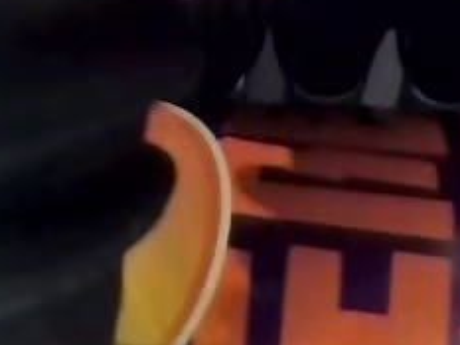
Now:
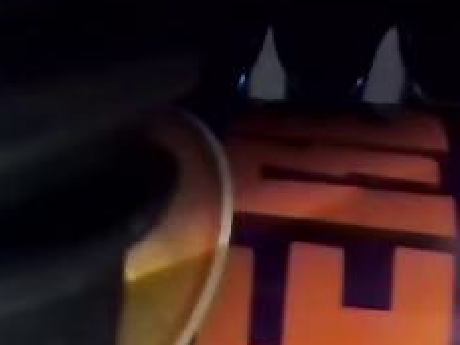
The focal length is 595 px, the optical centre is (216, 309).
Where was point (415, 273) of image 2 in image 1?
moved
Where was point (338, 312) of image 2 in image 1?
moved
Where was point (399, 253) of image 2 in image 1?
moved
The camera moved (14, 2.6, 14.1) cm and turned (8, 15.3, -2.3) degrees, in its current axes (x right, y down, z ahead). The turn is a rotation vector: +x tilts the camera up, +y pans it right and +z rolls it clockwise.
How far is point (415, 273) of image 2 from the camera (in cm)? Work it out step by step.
Match in image 1: it moved, so can't triangulate
Depth by eye ≈ 7.4 cm
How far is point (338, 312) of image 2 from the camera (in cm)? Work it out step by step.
Match in image 1: it moved, so can't triangulate
Depth by eye ≈ 7.4 cm
